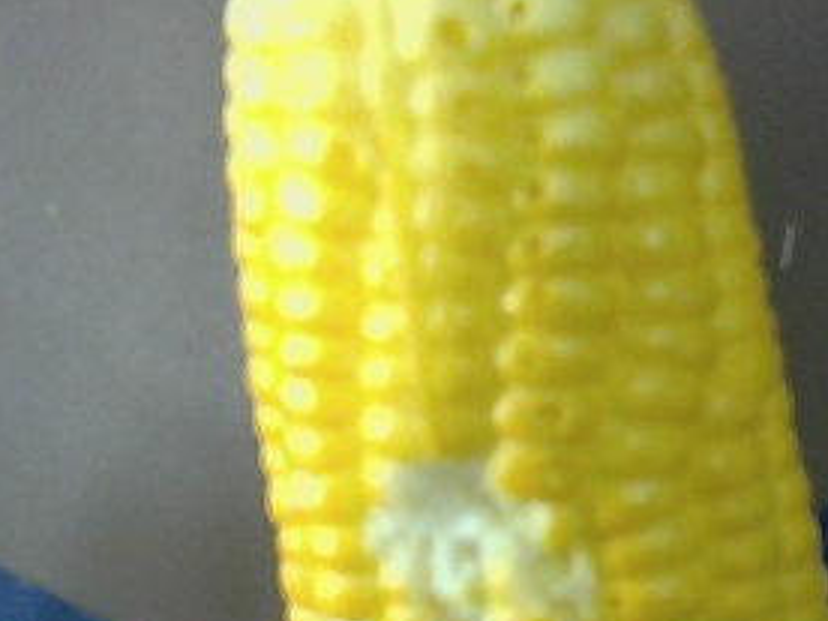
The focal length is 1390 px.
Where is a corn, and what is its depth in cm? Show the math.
Position in the image: (559, 592)
Edges: (273, 514), (789, 431)
Size in pixels = sqrt((789 - 273)^2 + (514 - 431)^2) = 523 px
True size ≈ 4.5 cm
Distance from the camera = focal length * true size / size in pixels = 1390 * 4.5 / 523 = 12.0 cm
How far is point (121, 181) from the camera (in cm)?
15.4
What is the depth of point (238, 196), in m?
0.117
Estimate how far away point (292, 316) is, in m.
0.114
